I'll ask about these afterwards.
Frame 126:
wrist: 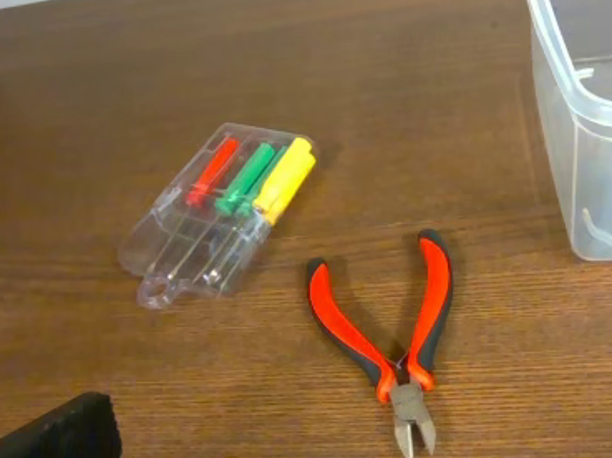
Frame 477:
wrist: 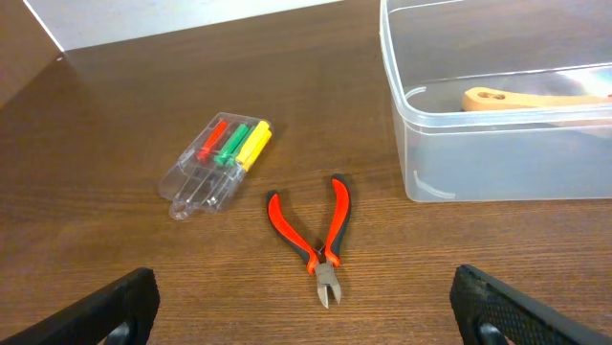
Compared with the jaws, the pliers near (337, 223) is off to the right.
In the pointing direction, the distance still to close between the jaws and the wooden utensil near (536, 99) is 0.203 m.
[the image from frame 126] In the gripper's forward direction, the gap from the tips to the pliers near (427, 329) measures 0.121 m.
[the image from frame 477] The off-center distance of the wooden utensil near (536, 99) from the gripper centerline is 0.203 m right.
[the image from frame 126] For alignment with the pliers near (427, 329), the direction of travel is right.
